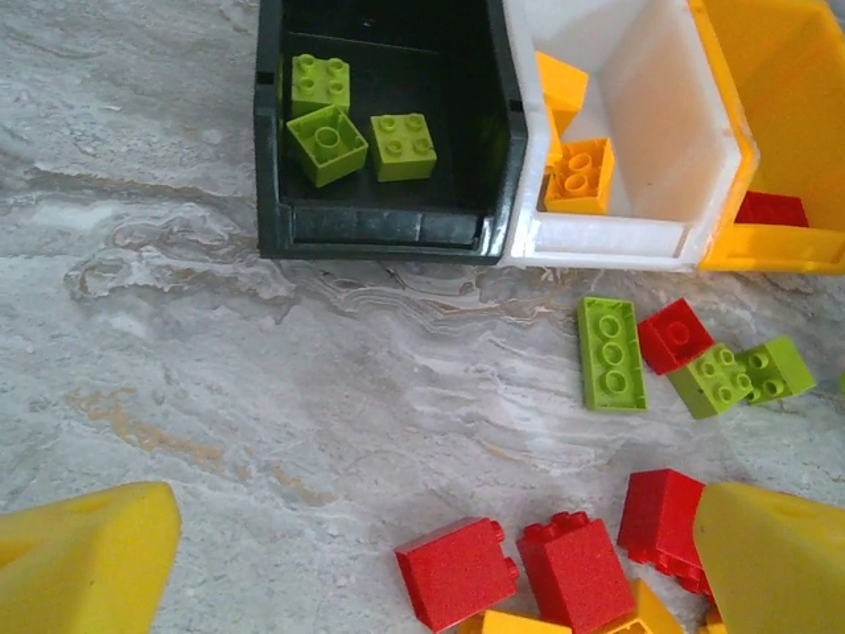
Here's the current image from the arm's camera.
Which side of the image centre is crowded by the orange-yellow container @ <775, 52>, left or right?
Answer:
right
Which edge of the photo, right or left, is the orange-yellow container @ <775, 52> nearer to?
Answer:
right
